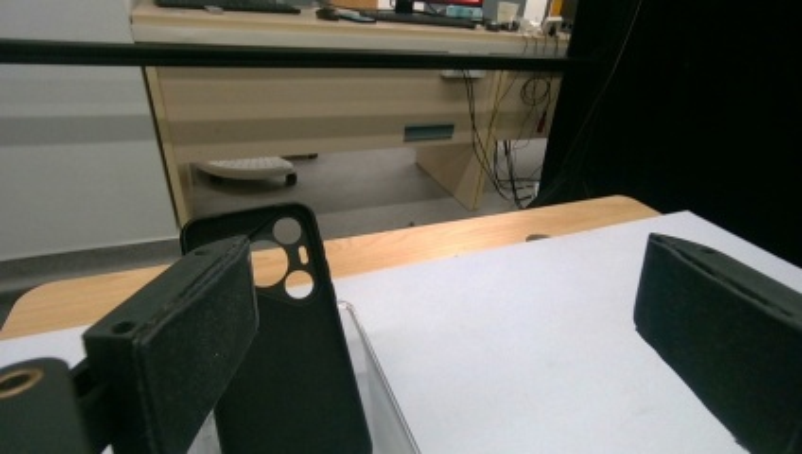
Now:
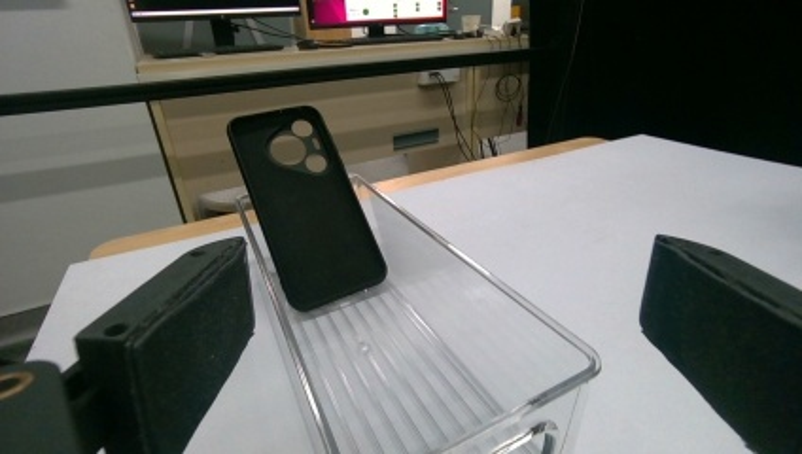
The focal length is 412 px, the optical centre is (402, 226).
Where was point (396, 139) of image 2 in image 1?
[407, 130]
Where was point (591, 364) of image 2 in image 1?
out of view
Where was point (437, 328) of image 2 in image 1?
out of view
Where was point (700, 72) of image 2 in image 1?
[748, 117]
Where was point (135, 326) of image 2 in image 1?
on the gripper
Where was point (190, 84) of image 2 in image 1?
[186, 52]
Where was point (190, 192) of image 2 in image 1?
[179, 158]
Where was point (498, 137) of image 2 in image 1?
[516, 141]
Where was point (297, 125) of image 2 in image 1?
[282, 227]
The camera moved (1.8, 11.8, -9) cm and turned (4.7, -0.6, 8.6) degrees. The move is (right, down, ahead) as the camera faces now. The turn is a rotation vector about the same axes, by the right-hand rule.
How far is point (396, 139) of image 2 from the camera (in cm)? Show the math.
Same point in image 1: (407, 130)
Lens distortion: small
Corrected for the turn = (407, 130) rotated by (-4.7, 0.6, -8.6) degrees = (400, 165)
Disparity in y = 165 − 139 = 26 px
Pixels from centre = 165 − 226 = -61 px
Depth = (focal length × move down − pixels from centre × move ahead) ÷ disparity = (412 × 11.8 − (-61) × (-9)) ÷ 26 = (4861.6 − 549) ÷ 26 = 4312.6 ÷ 26 = 165.9 cm
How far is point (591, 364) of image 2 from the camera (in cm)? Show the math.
Same point in image 1: out of view, so can't triangulate
Estimated depth ≈ 14.6 cm
